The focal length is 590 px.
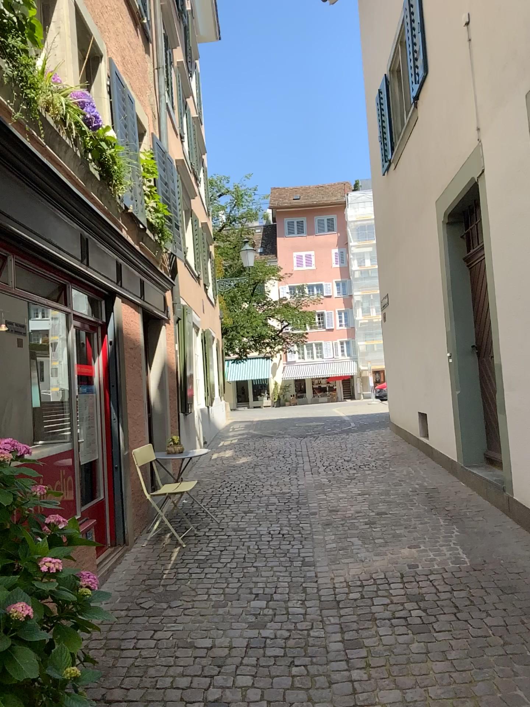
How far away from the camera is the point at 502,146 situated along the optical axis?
454 cm

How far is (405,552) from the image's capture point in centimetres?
433

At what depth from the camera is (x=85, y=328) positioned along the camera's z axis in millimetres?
4414

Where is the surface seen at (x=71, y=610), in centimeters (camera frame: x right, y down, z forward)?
(-69, 92, 209)

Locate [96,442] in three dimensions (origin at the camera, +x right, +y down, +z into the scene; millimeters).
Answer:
(-1333, 711, 4633)

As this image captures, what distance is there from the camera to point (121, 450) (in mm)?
4992

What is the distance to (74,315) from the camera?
4.21m

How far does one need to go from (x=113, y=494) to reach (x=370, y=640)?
253 centimetres

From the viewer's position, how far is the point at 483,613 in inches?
129

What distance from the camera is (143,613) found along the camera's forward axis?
3.55m

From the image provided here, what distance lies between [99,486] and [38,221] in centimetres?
223

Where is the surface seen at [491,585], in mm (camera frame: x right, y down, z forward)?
(1384, 1437, 3619)

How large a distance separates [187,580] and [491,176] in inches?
153

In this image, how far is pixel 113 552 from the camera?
457 cm

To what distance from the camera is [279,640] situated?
10.3 feet

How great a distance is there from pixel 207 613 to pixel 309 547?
131 centimetres

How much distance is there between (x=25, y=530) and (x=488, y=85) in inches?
180
